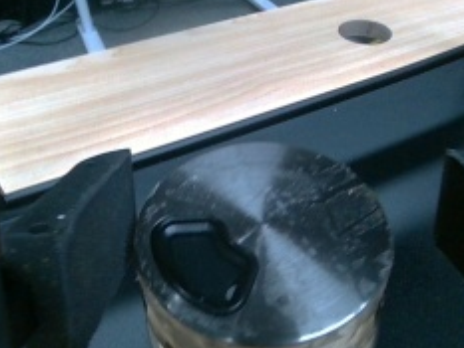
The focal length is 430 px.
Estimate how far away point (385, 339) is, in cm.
18.2
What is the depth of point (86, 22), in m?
1.667
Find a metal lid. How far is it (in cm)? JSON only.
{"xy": [265, 245], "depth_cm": 7.4}
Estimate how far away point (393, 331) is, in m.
0.185
